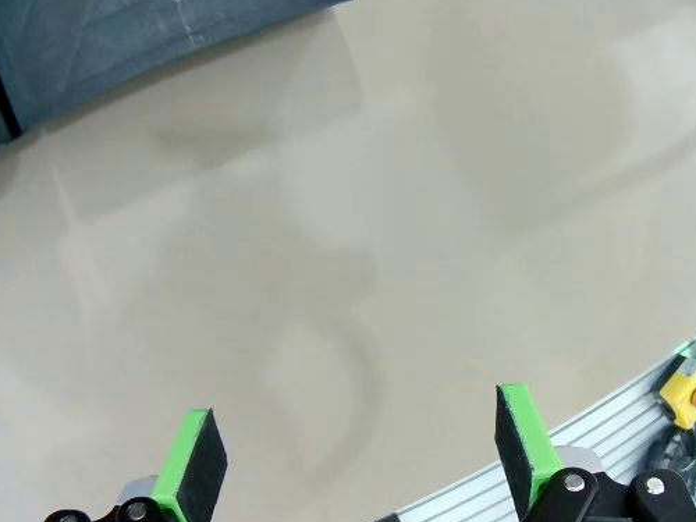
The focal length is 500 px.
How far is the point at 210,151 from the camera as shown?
1.082 ft

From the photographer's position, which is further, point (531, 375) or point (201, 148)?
point (531, 375)

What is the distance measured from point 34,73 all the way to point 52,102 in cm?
2.1

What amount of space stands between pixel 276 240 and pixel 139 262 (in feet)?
0.319

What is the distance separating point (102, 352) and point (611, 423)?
64.6 centimetres

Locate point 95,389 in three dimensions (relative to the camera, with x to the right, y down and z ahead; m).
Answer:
(-0.187, 0.094, 0.334)

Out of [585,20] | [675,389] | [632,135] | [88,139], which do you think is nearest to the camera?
[88,139]

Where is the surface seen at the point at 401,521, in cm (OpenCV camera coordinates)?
(6.6, 32.1, 56.4)

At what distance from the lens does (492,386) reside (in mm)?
407

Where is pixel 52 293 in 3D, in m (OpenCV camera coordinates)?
(-0.211, 0.022, 0.318)

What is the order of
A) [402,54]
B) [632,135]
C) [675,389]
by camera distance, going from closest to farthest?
[402,54], [632,135], [675,389]

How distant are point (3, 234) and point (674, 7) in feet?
2.098

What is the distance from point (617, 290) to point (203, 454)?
419 mm

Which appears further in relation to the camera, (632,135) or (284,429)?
(632,135)

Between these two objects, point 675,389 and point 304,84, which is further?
point 675,389

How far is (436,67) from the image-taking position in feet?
1.165

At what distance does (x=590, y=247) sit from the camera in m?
0.409

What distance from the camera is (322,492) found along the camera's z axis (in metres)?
0.387

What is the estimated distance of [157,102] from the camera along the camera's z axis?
31.6 cm

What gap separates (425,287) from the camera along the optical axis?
0.379 metres

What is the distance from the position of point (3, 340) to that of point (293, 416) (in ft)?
0.759

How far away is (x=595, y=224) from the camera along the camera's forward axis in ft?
1.335

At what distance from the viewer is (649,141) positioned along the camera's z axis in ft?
1.343
